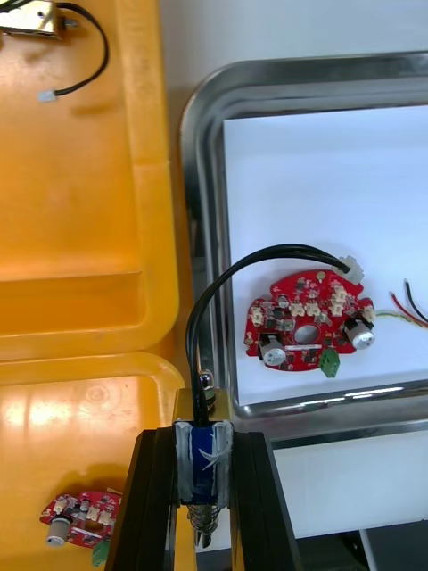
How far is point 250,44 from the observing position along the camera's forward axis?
196 millimetres

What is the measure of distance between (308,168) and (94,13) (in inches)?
5.76

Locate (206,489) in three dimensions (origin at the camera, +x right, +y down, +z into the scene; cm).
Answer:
(0.0, 5.6, 9.2)

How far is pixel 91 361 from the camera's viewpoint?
18.1cm

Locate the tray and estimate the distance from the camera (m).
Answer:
(294, 76), 0.176 m

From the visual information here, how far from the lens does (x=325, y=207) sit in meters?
0.231

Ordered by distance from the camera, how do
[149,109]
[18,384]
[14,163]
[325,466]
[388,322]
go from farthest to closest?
[325,466] → [388,322] → [14,163] → [18,384] → [149,109]

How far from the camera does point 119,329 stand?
176 millimetres

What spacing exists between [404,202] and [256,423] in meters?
0.194

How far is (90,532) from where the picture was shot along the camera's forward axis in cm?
30.9

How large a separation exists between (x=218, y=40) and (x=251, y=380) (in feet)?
0.754

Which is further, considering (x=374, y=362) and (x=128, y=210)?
(x=374, y=362)

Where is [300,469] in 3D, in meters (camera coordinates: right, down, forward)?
(0.088, 0.179, 0.322)

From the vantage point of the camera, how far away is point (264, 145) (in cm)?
21.4

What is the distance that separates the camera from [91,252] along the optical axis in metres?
0.227

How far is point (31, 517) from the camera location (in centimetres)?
30.1

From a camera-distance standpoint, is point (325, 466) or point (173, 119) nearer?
point (173, 119)

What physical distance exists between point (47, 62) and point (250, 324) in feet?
0.650
